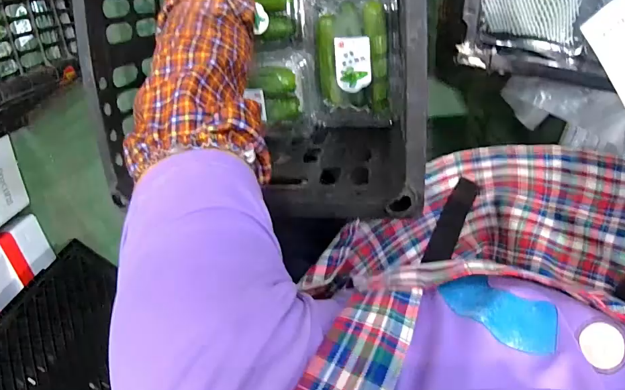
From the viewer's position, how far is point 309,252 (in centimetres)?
37.1

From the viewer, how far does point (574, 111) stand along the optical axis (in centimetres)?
44.1

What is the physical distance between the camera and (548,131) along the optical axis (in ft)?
1.808

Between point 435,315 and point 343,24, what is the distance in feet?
1.182

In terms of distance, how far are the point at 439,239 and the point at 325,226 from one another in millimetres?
155

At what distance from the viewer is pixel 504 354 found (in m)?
0.192

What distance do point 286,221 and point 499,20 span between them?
0.343 m

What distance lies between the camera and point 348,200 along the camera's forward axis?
389 mm

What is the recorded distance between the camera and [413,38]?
301mm

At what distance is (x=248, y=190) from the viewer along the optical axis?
0.258 m

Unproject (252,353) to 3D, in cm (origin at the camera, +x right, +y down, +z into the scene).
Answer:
(-2.5, 6.3, 15.4)

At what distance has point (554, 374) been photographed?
0.590 ft

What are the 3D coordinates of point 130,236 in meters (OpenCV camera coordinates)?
(-0.106, 0.024, 0.221)

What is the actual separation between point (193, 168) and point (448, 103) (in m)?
0.447

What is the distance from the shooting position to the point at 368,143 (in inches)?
19.46

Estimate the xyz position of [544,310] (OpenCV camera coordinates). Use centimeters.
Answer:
(13.8, 7.2, 21.2)

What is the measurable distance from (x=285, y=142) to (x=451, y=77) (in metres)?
0.253
